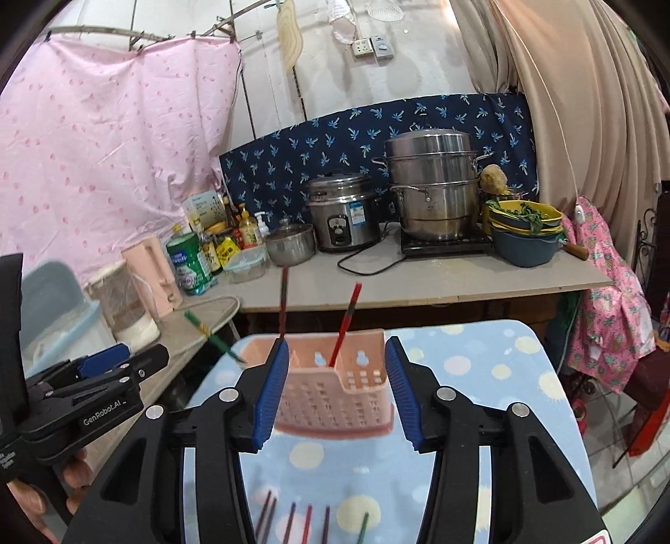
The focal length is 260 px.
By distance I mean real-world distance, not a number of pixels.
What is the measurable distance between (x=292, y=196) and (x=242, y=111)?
1.866 ft

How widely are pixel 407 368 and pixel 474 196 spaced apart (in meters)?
0.739

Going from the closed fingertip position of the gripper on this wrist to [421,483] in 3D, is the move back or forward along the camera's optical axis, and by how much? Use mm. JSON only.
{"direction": "forward", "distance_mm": 102}

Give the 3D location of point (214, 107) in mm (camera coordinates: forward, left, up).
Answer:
(929, 583, 829)

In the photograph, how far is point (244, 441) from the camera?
0.205 feet

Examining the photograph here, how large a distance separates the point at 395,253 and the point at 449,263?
0.618 feet

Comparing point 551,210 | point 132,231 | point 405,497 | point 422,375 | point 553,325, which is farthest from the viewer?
point 132,231

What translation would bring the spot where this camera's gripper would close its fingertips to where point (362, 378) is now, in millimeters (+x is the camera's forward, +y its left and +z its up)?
(217, -34, -100)

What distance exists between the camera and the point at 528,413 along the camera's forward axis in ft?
0.190

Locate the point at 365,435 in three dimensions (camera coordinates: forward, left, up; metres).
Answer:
(0.317, -0.041, -0.217)

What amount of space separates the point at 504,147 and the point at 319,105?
82.9 centimetres

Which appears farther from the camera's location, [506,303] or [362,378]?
[506,303]

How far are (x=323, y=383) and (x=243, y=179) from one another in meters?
1.168

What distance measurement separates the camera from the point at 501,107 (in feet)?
2.301

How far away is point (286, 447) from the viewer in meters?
0.322

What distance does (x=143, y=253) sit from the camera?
594 mm

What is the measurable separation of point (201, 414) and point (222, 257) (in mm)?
1035

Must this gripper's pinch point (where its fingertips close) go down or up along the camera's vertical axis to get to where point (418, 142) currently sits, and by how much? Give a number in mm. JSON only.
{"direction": "up", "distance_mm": 406}

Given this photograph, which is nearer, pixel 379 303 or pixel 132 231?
pixel 379 303

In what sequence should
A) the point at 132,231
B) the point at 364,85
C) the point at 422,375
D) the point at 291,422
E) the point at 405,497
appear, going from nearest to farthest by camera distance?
the point at 422,375 → the point at 405,497 → the point at 291,422 → the point at 132,231 → the point at 364,85

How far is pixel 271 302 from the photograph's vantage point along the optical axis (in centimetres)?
68.1

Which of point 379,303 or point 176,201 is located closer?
point 379,303

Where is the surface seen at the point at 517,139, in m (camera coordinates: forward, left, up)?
(0.707, -0.696, 0.549)

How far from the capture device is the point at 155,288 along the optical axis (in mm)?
639

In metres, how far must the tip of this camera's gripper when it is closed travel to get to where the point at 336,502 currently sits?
0.256

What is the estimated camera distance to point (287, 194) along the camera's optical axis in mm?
1160

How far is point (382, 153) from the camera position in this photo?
0.952 m
